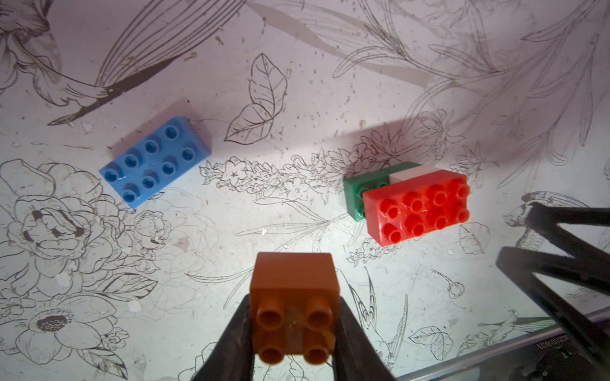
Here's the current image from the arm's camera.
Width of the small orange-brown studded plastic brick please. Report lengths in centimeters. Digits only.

3.1

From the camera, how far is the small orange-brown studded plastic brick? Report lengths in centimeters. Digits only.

7.6

